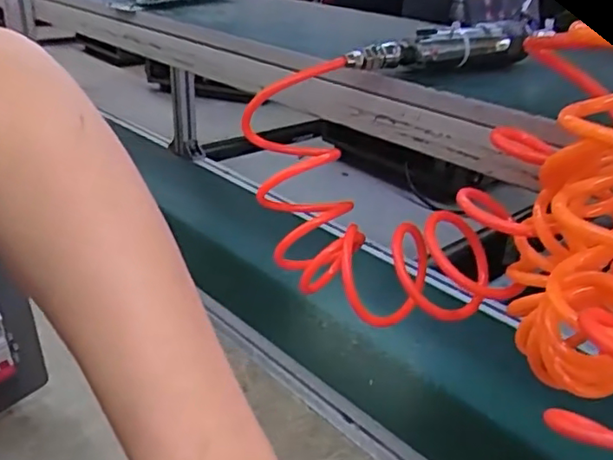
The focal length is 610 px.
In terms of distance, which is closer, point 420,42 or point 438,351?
point 420,42

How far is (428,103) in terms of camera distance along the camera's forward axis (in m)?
0.54

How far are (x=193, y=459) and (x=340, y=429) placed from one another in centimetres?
53.0

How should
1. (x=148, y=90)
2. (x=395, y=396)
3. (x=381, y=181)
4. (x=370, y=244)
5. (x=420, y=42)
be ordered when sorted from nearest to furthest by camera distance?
(x=420, y=42)
(x=395, y=396)
(x=370, y=244)
(x=381, y=181)
(x=148, y=90)

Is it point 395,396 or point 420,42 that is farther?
point 395,396

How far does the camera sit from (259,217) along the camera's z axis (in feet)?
3.94

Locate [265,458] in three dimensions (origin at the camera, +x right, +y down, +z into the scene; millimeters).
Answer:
(-15, 85, 226)

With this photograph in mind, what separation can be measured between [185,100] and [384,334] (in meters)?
0.79

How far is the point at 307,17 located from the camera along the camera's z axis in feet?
3.08

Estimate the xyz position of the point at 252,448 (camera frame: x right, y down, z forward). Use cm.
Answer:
(-2.0, 8.1, 22.6)

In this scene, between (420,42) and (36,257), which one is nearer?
(36,257)

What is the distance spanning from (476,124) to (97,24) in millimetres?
678

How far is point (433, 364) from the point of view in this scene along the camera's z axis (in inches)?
33.25

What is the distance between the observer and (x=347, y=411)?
29.03 inches

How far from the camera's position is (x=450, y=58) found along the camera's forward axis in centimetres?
56.2

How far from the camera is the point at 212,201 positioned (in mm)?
1324

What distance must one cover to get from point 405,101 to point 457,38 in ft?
0.25

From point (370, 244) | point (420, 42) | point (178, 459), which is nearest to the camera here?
point (178, 459)

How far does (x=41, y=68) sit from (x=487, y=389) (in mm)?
679

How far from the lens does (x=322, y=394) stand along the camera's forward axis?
76.4 cm

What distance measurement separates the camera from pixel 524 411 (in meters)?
0.73

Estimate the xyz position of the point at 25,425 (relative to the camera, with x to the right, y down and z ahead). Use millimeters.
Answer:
(-324, 226, 702)

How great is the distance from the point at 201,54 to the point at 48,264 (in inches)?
22.58
